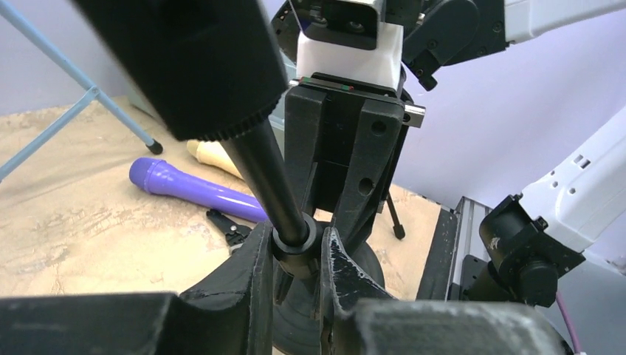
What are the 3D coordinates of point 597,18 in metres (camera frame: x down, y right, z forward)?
(-0.229, 0.403, 0.454)

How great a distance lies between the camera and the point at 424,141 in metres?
0.64

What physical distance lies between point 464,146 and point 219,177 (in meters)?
0.46

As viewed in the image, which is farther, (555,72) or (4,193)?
(555,72)

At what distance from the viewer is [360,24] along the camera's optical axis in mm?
150

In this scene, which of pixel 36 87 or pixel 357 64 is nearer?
pixel 357 64

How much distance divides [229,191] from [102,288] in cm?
18.2

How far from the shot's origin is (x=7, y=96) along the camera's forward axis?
52.3cm

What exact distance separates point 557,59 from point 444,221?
1.026 ft

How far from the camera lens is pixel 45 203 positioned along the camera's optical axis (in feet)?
1.28

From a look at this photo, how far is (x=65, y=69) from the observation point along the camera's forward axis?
0.36m

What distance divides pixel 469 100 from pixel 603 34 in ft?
0.63

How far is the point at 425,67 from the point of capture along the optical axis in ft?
0.74

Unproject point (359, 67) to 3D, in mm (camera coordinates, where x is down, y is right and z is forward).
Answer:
(-61, 23, 176)

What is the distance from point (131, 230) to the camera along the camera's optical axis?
1.264 ft

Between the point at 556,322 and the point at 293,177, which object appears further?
the point at 556,322

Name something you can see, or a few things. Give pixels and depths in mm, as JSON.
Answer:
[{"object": "small black clip", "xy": [229, 225], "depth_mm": 421}, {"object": "purple microphone", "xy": [195, 191], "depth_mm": 434}, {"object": "cream microphone", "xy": [213, 157], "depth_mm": 518}, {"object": "collar", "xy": [294, 240], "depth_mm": 110}]

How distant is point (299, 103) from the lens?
0.17 meters
